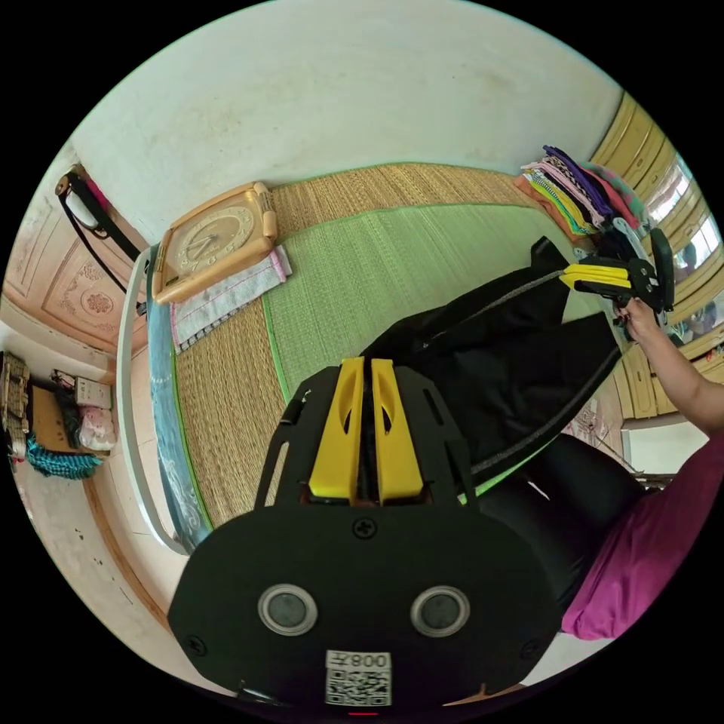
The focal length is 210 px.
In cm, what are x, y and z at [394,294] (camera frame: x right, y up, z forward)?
(8.4, 21.2, 58.7)

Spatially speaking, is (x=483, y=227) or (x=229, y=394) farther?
(x=483, y=227)

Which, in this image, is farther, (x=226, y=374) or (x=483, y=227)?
(x=483, y=227)

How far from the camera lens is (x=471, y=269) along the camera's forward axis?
624 mm

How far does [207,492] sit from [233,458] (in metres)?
0.150

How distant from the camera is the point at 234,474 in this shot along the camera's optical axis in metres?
0.456

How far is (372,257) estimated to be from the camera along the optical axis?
2.016 ft

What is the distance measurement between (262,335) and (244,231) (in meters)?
0.402

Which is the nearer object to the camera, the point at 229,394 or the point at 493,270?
the point at 229,394

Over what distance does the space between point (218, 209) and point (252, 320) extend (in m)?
0.595

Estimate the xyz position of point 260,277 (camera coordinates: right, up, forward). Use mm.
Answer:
(-316, 269, 553)

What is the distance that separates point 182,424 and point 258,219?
719mm

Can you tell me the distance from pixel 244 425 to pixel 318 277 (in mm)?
473

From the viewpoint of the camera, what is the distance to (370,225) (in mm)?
645

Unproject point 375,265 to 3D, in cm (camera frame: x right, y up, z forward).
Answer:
(2.9, 31.5, 60.8)

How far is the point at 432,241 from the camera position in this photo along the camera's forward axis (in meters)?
0.641

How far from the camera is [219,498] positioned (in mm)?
431

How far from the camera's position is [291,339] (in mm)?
547

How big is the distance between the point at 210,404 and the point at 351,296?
51.3 cm

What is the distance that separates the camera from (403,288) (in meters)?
0.592

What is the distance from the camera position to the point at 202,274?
487mm
